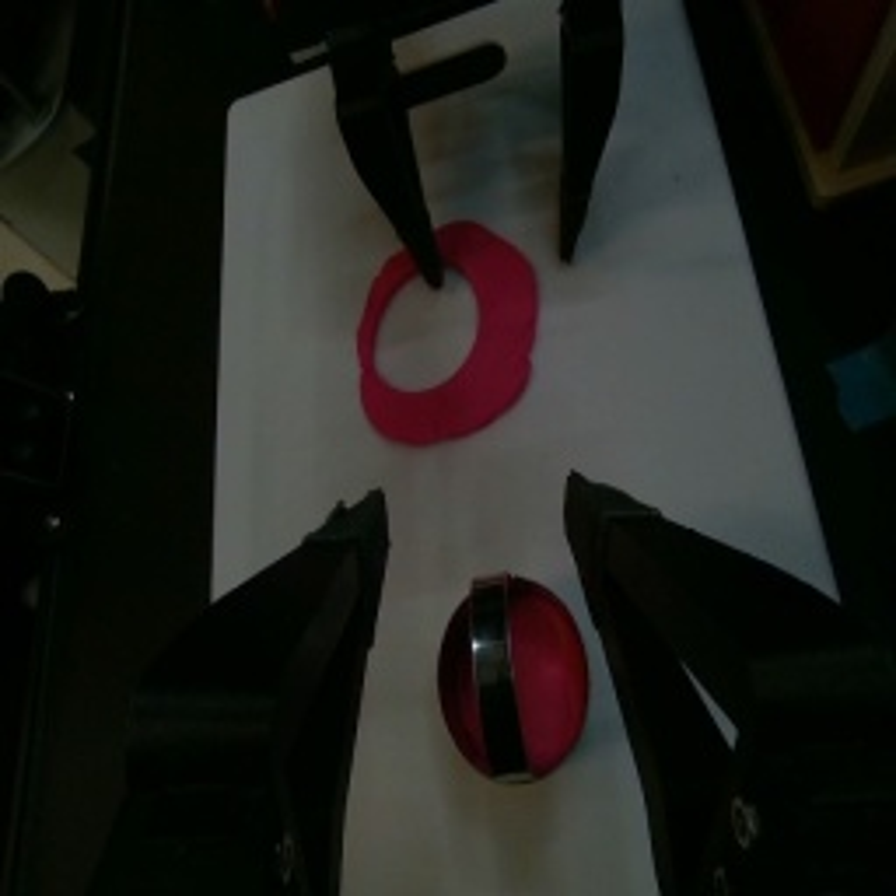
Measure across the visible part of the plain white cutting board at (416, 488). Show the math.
Actual span ≈ 25.4 cm
Edge pixels: (219, 540), (781, 393)
Span in the image = sqrt((781 - 219)^2 + (540 - 393)^2) = 581 px
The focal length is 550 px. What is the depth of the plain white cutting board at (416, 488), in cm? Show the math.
Depth = focal length * actual span / span in the image = 550 * 25.4 / 581 = 24.0 cm
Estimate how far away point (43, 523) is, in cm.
30.8
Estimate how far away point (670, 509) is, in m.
0.215
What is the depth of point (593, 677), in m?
0.208
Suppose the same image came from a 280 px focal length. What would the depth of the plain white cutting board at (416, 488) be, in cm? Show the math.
Depth = focal length * actual span / span in the image = 280 * 25.4 / 581 = 12.2 cm
